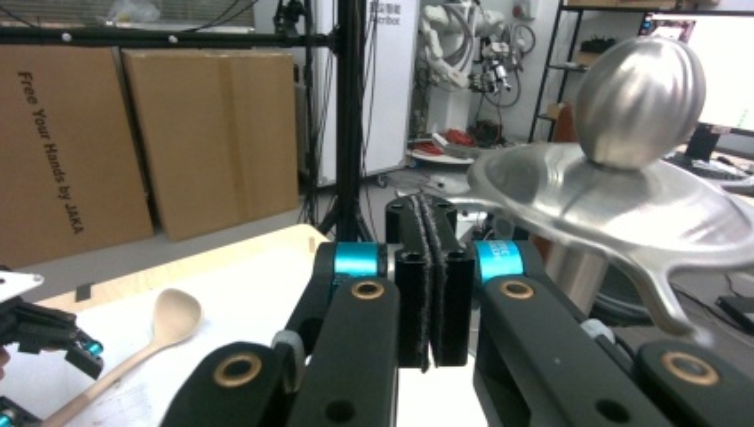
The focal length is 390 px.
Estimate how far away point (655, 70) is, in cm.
10.1
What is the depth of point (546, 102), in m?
3.401
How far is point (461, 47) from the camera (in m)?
2.890
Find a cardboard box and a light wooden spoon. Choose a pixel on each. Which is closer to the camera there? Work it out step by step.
Cardboard box: pixel (212, 95), depth ≈ 183.3 cm
Light wooden spoon: pixel (176, 321), depth ≈ 56.6 cm
Comparison: 56.6 < 183.3
Closer: light wooden spoon
